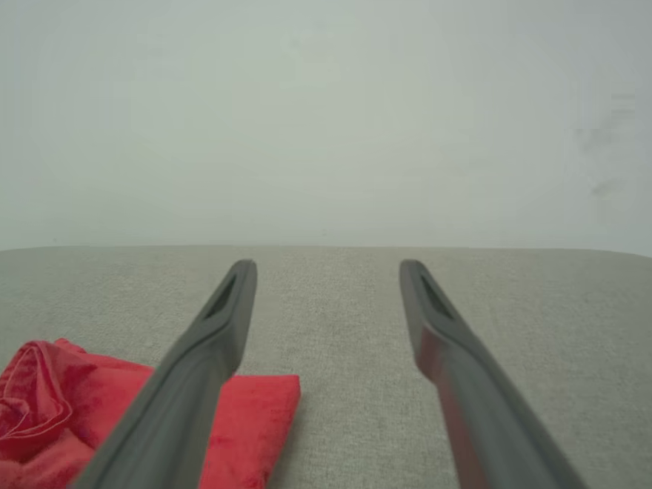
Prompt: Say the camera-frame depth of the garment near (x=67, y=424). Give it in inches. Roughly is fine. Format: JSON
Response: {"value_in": 8}

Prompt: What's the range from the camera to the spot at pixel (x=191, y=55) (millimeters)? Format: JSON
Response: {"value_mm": 614}

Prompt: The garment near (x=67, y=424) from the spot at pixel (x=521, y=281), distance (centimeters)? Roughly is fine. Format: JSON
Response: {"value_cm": 41}

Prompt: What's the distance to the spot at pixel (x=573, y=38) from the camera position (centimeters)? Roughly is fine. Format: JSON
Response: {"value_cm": 51}

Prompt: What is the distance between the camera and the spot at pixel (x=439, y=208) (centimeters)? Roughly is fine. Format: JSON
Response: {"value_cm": 65}

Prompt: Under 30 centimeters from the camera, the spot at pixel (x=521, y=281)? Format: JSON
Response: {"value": false}

